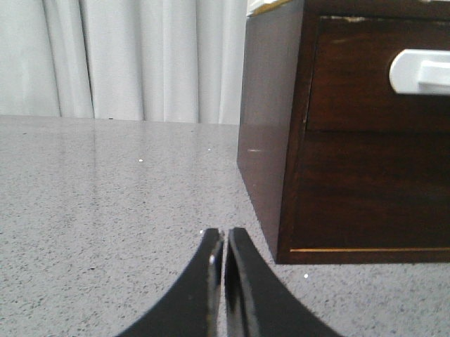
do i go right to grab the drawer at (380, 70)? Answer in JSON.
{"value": true}
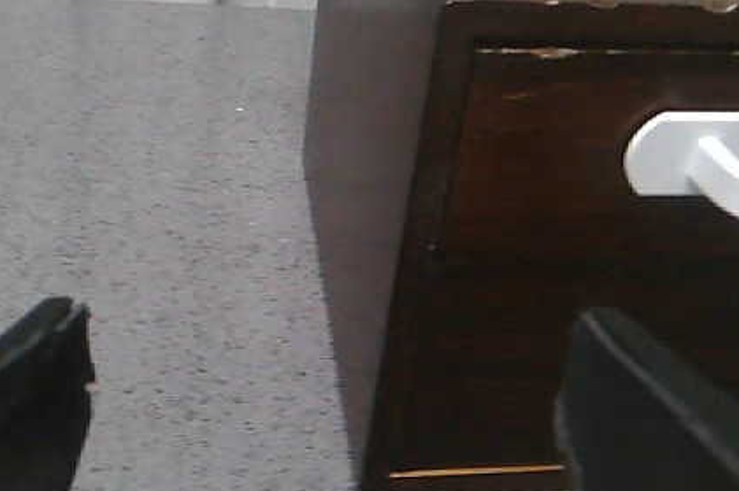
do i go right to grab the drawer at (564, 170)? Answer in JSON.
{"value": true}
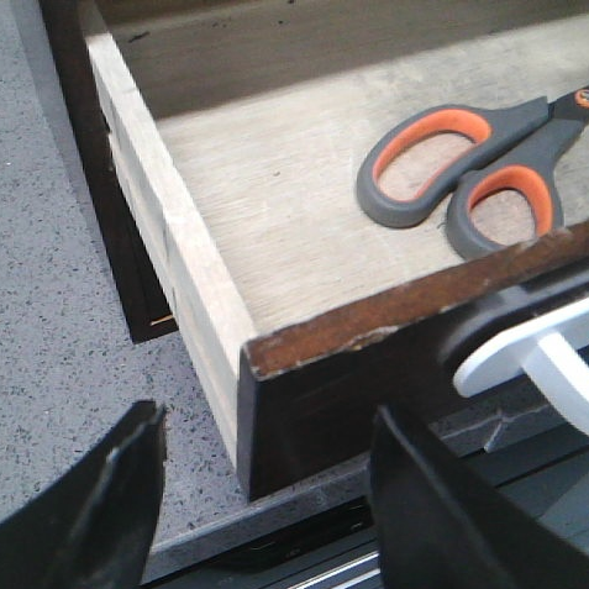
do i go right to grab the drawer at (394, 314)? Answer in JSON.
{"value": true}
